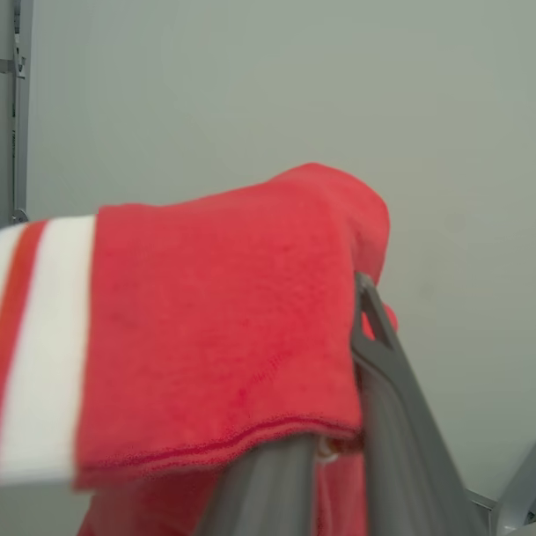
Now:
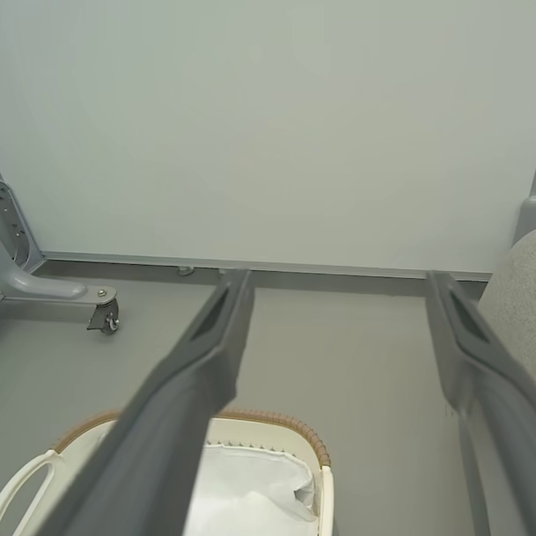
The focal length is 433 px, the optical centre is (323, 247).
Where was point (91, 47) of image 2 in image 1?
[164, 131]
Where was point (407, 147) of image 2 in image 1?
[437, 340]
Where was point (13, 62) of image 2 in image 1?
[84, 114]
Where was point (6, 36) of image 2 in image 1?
[88, 90]
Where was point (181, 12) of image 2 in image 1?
[262, 136]
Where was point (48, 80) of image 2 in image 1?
[110, 143]
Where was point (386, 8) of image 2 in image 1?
[462, 207]
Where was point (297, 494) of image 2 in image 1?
out of view
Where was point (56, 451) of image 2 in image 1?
out of view
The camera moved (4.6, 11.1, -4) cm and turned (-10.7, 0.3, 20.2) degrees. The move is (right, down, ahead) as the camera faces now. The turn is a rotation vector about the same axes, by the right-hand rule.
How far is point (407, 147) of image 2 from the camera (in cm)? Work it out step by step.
Match in image 1: (437, 340)
Lens distortion: small
Without the rotation = (437, 340) rotated by (10.7, -0.3, -20.2) degrees = (444, 216)
Parallax in y = 216 − 147 = 69 px
Pixels from centre = 216 − 247 = -31 px
Depth = (focal length × move down − pixels from centre × move ahead) / parallax = (433 × 11.1 − (-31) × (-4)) / 69 = (4806.3 − 124) / 69 = 4682.3 / 69 = 67.9 cm
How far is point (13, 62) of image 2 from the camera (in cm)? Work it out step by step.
Match in image 1: (84, 114)
Lens distortion: too large to triangulate
Depth ≈ 67.4 cm
